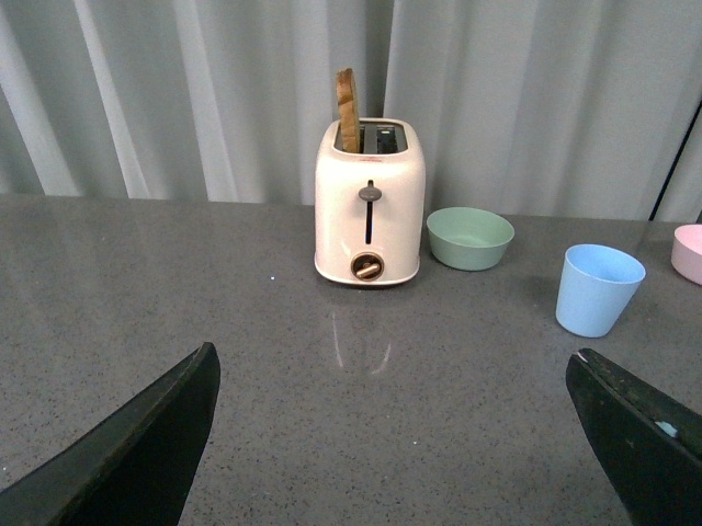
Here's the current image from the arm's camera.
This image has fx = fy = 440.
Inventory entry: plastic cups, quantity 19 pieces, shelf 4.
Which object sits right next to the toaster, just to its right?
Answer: A green bowl sits right next to the toaster.
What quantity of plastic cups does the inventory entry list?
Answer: The entry lists 19 pieces.
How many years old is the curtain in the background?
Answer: The photo doesn't show how old the curtain is, so I can't tell.
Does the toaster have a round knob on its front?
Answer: Yes, there is a round knob near the bottom of the toaster's front.
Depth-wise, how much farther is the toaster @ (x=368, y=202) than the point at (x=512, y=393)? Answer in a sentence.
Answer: Relative to the camera, the toaster @ (x=368, y=202) is deeper than the point at (x=512, y=393) by 6.4 cm.
